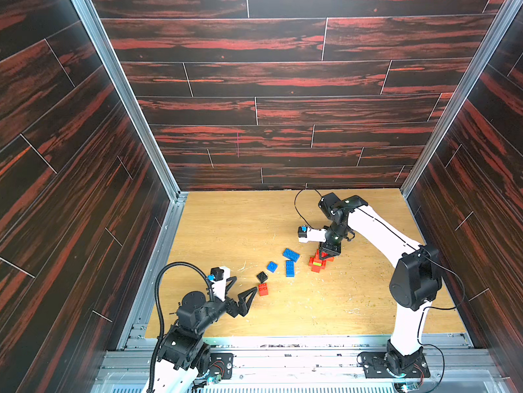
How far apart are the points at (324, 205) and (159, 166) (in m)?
0.790
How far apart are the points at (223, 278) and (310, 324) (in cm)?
37.0
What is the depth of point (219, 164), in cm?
111.7
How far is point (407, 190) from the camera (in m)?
1.215
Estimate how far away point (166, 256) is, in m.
1.025
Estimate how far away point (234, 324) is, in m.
0.838
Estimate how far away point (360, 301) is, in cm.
88.1
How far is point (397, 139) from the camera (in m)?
1.017
